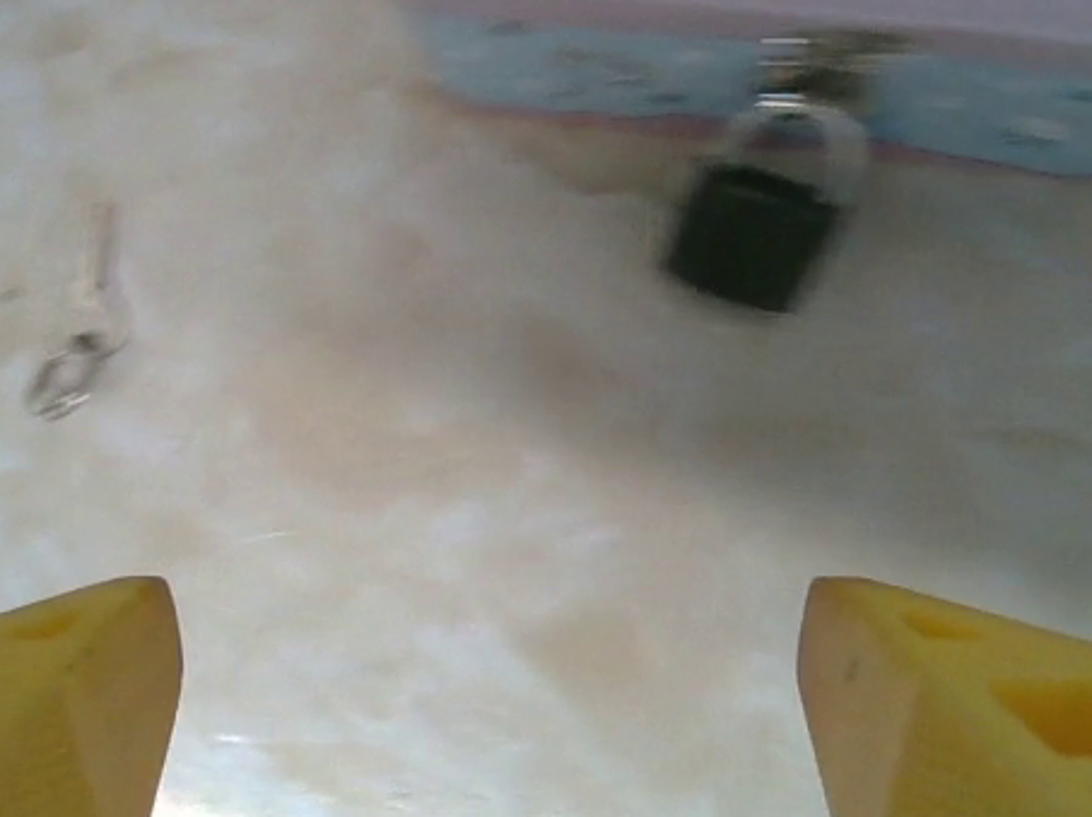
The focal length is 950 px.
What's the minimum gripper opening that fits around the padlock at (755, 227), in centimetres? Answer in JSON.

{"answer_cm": 2.9}

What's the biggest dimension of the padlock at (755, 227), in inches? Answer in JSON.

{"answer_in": 1.9}

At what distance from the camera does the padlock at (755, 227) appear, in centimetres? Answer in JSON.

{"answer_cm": 19.8}

